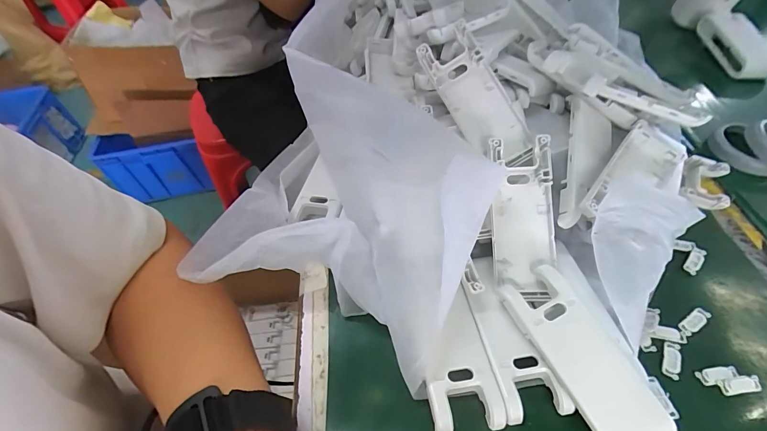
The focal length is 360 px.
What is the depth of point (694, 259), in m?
0.253
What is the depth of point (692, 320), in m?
0.227
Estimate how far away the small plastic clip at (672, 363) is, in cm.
21.5
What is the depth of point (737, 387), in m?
0.201
